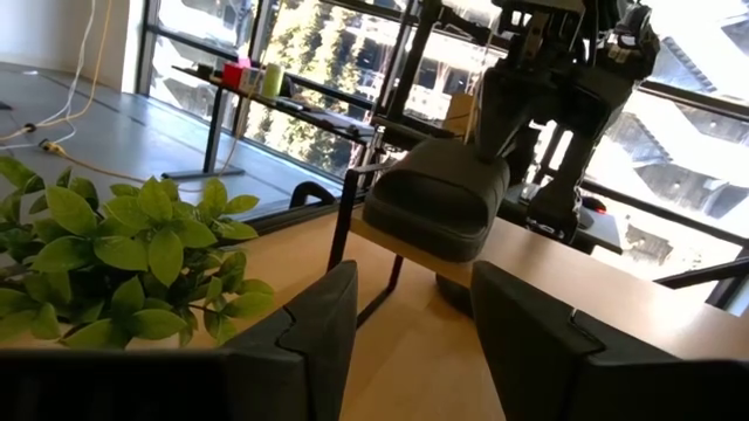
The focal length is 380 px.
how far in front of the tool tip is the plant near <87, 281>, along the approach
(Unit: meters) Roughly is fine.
0.07 meters more.

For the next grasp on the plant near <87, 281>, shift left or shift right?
The plant near <87, 281>? left.

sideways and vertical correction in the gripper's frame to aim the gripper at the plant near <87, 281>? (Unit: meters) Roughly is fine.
The gripper should go 0.16 meters to the left and 0.04 meters down.

